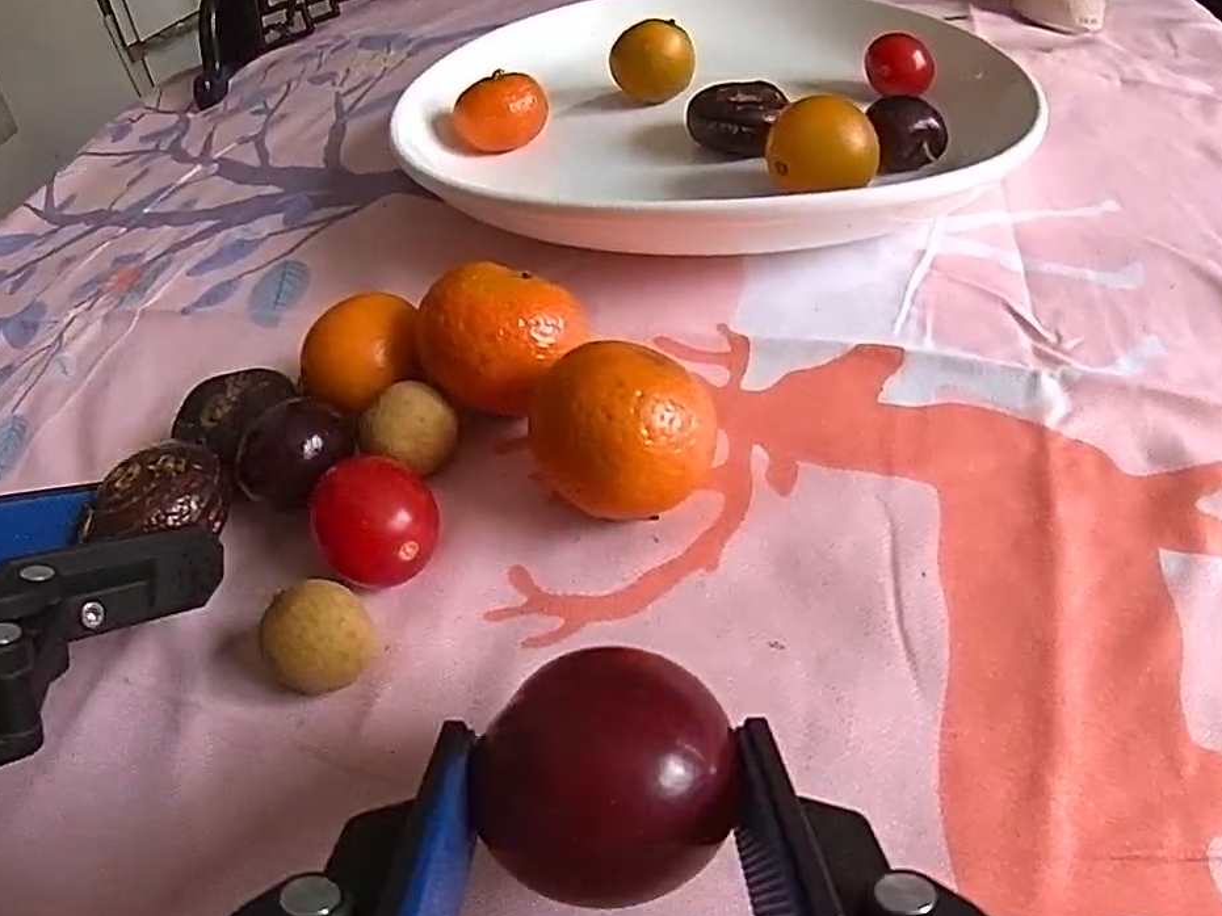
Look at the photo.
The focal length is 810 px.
A horizontal scan of the image sees the dark wrinkled fruit at column 727, row 117 before the red tomato at column 370, row 508. At which edge, left or right, does the scan finish?
left
From the camera's view, which side of the dark wrinkled fruit at column 727, row 117 should I push, left or right, to slide it away from the red tomato at column 370, row 508?
left
